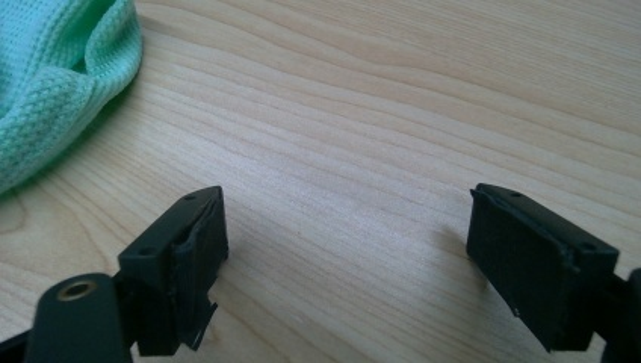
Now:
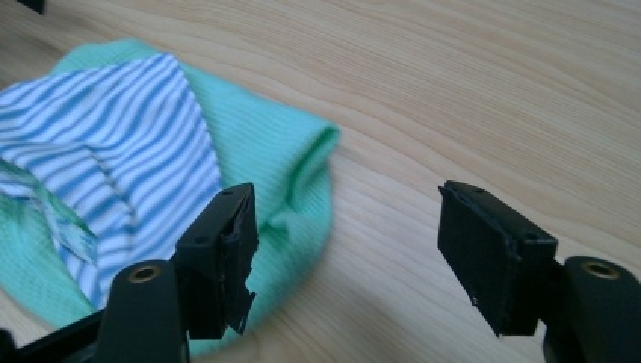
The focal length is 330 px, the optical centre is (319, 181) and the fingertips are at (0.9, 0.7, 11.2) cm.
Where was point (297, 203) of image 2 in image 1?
[89, 69]
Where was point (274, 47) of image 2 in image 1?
out of view
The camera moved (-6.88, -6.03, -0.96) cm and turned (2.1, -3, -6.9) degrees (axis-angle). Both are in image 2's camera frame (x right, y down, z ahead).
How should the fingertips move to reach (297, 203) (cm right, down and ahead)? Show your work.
In image 1: (89, 69)
Lens distortion: small
With the camera's turn undone = (89, 69) rotated by (-2.1, 3, 6.9) degrees = (130, 61)
Parallax in x = 130 − 297 = -167 px
Pixels from centre = 130 − 319 = -189 px
Depth = (focal length × move right − pixels from centre × move ahead) / parallax = (330 × (-6.88) − (-189) × (-0.96)) / (-167) = (-2270.4 − 181.44) / (-167) = -2451.84 / (-167) = 14.7 cm
Right of the camera = (x − centre x) × depth / focal length = (297 − 319) × 14.7 / 330 = -1.0 cm
Down from the camera = (y − centre y) × depth / focal length = (203 − 181) × 14.7 / 330 = 1.0 cm
Offset = (right, down, depth) − fingertips = (-1.0, 1.0, 14.7) − (0.9, 0.7, 11.2) = (-1.9, 0.3, 3.5) cm
Would the fingertips close on that exact spot? no
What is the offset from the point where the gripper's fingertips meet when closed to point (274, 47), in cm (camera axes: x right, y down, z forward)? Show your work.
In image 1: out of view, so can't triangulate
Depth ≈ 22.0 cm
Right of the camera = (x − centre x) × depth / focal length = (274 − 319) × 22.0 / 330 = -3.0 cm
Down from the camera = (y − centre y) × depth / focal length = (47 − 181) × 22.0 / 330 = -8.9 cm
Offset = (right, down, depth) − fingertips = (-3.0, -8.9, 22.0) − (0.9, 0.7, 11.2) = (-3.9, -9.6, 10.8) cm
Would the fingertips close on that exact spot? no
